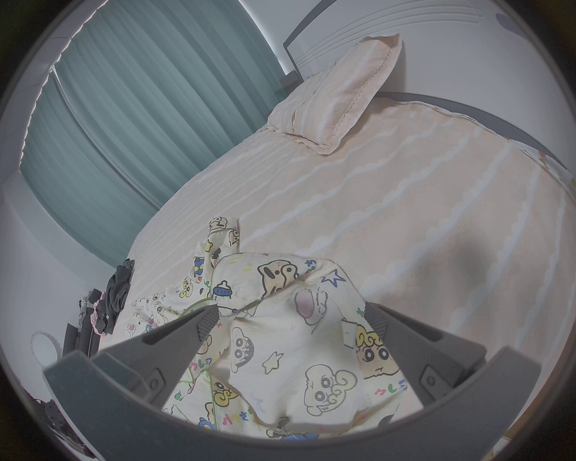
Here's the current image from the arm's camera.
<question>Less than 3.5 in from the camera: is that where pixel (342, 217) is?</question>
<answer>No</answer>
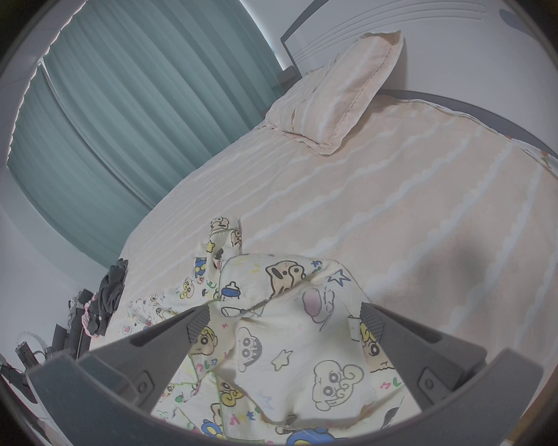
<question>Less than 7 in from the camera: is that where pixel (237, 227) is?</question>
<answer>No</answer>
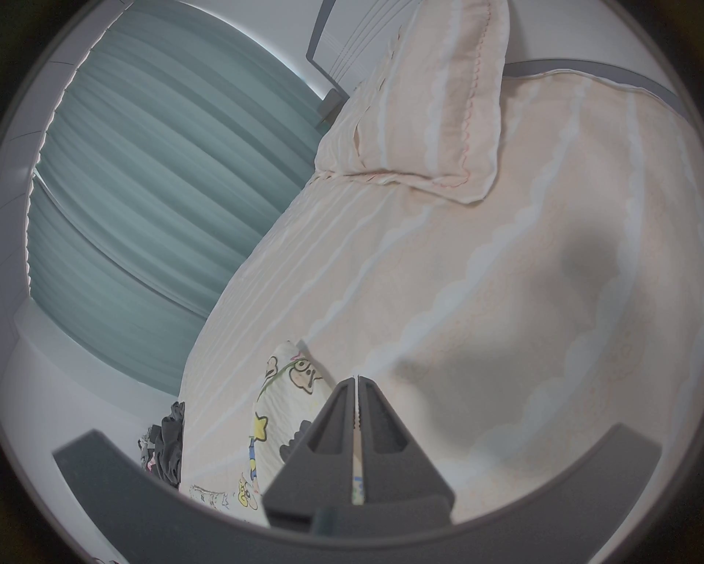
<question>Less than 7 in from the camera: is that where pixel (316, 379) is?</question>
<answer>Yes</answer>
